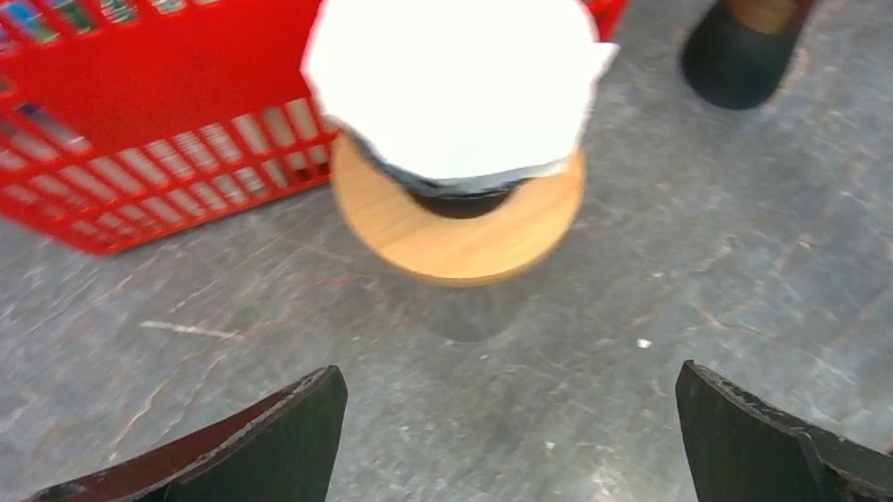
Depth-wise, along the approach, the white filter located at (455, 69) lies in front of the fingers by 11.6 centimeters.
Aligning the TCP with the wooden stand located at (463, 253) requires a shift to the left.
The lateral move that lines the hand up with the white filter located at (455, 69) is 2.0 centimeters to the left.
The camera sees the wooden stand at a depth of 26.5 centimeters.
